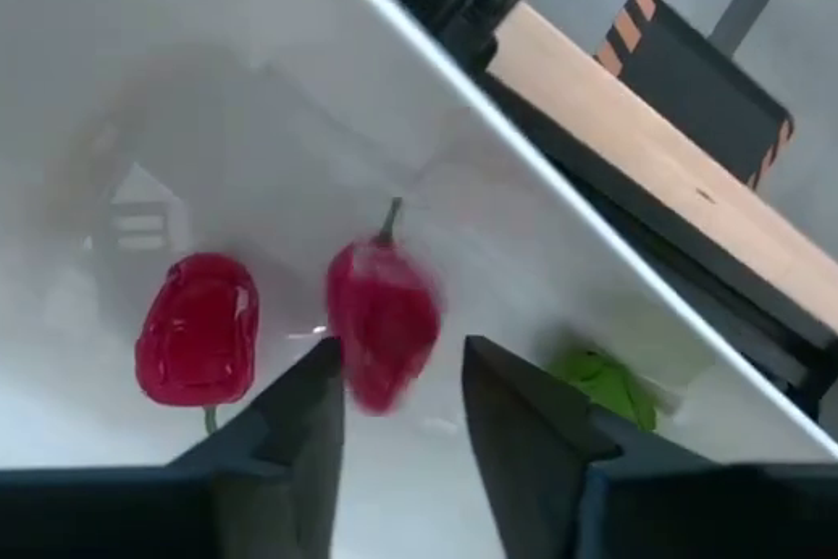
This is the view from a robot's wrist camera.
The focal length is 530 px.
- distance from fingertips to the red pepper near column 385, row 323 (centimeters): 1
